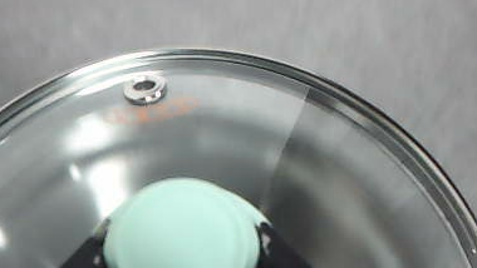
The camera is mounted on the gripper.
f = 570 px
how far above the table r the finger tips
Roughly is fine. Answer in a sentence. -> I'd estimate 19 cm.
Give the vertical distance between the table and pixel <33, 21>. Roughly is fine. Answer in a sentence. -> It's 0 cm up.
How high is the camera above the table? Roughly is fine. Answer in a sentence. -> It's 31 cm up.
